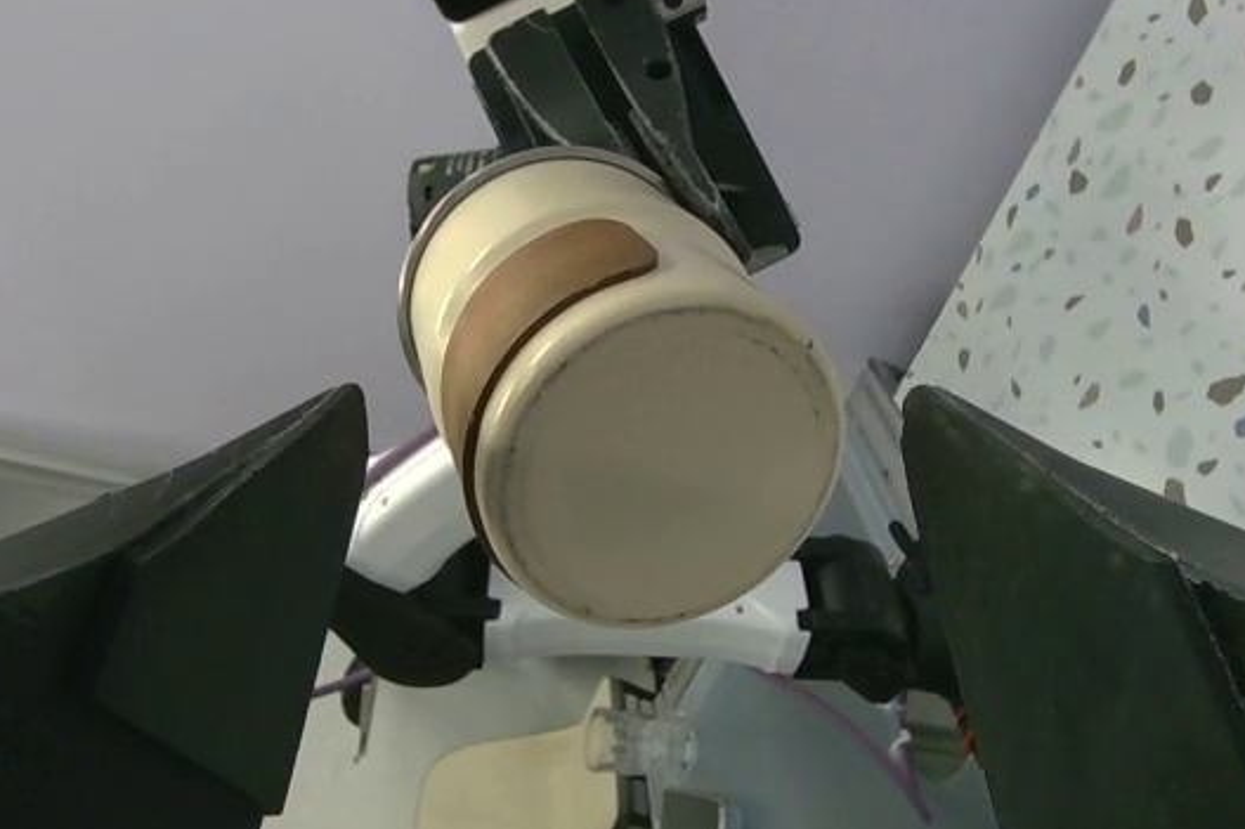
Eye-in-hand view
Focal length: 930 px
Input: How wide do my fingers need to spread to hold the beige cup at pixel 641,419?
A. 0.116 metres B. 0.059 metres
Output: B
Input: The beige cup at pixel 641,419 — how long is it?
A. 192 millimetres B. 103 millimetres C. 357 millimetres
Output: B
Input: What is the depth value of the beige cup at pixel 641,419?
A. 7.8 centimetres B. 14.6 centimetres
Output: B
